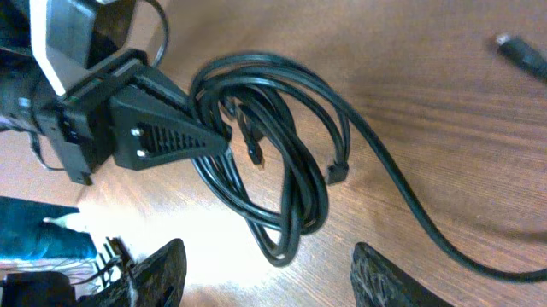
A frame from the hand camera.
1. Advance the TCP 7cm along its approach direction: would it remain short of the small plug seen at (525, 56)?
Yes.
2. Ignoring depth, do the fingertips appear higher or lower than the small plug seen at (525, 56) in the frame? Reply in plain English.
In the frame, the fingertips appear lower than the small plug seen at (525, 56).
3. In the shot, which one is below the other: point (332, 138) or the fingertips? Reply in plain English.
The fingertips appear below point (332, 138) in the shot.
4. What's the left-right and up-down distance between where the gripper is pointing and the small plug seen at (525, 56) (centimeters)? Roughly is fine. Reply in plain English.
Aiming the tool tip at the small plug seen at (525, 56) without moving forward requires 19cm right and 5cm up.
